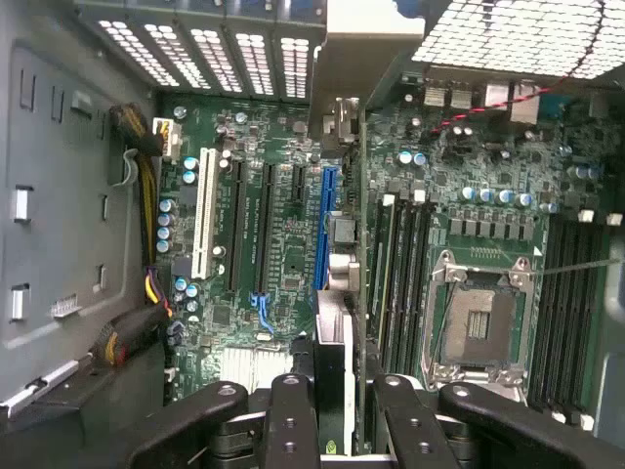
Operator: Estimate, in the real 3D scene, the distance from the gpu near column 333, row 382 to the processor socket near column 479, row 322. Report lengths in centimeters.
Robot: 19.5 cm
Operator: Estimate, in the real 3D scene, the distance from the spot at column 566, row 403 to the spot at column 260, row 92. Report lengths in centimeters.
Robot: 30.6 cm
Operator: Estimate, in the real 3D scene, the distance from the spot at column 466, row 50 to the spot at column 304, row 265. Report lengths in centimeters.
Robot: 16.3 cm
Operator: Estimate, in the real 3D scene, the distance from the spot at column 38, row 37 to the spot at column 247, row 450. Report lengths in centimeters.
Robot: 16.5 cm
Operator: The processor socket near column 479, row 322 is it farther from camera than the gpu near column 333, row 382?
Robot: yes
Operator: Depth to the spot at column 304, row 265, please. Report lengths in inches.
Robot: 10.6 in
